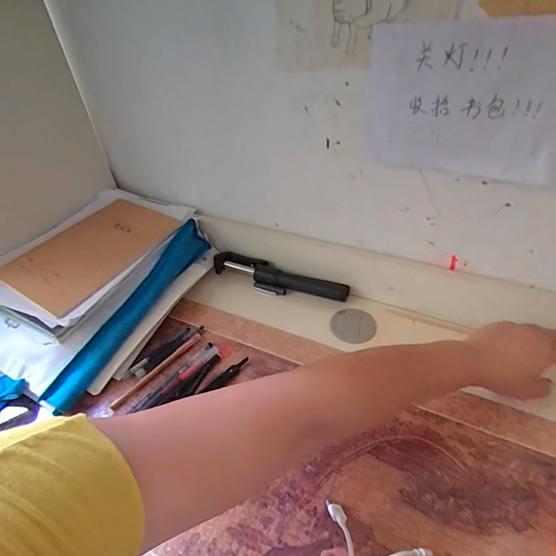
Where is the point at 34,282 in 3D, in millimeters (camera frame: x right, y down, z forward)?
(-386, 7, 573)

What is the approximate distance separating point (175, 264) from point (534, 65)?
52.3 cm

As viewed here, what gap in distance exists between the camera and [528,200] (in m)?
0.407

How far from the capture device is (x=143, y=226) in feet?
2.172

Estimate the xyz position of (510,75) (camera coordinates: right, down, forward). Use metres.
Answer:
(0.226, -0.197, 0.350)

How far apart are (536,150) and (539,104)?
43mm

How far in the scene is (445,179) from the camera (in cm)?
43.6

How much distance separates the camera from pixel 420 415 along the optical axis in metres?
0.426

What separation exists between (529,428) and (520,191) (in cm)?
26.4

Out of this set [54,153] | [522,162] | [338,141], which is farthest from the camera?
[54,153]

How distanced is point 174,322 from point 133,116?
30.6cm

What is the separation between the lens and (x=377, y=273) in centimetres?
56.2

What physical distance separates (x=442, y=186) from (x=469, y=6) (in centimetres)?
17.9

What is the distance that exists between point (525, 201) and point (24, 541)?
0.508 meters

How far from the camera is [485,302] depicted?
508mm

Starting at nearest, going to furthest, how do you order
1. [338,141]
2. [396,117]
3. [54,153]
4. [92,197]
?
[396,117] → [338,141] → [54,153] → [92,197]

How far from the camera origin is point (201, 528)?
35.6 centimetres

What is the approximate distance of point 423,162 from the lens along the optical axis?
1.422 feet

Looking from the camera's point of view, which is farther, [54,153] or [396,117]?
[54,153]

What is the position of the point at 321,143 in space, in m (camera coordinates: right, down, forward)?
(0.059, -0.186, 0.497)

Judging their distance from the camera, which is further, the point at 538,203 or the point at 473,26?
the point at 538,203

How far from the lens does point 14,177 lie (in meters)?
0.600

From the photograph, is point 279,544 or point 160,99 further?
point 160,99
